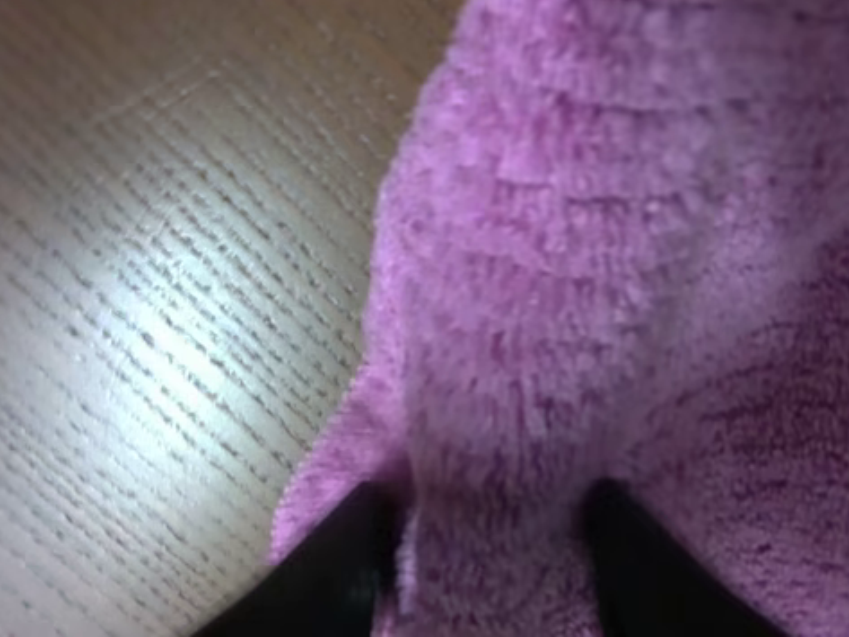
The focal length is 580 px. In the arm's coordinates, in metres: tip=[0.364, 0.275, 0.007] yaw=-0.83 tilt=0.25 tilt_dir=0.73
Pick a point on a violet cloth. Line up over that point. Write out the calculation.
Violet cloth: pixel (713, 296)
Going straight down, the gripper lands at: (478, 525)
Error right in the image ≈ 0.039 m
Error up in the image ≈ 0.036 m
Image right, in the arm's axes = (cos(yaw), sin(yaw)) = (cos(-0.83), sin(-0.83)) = (0.675, -0.738)
Image up, in the arm's axes = (-sin(yaw), cos(yaw)) = (0.738, 0.675)
Move = error right * image right + error up * image up = 0.039 * (0.675, -0.738) + 0.036 * (0.738, 0.675) = (0.053, -0.004) m
Goal = tip + move = (0.364, 0.275) + (0.053, -0.004) = (0.417, 0.271) m
Length of the move = sqrt(0.053^2 + (-0.004)^2) = 0.053 m
Lined up before the move (within 0.02 m)? 0.053 >= 0.02, so no
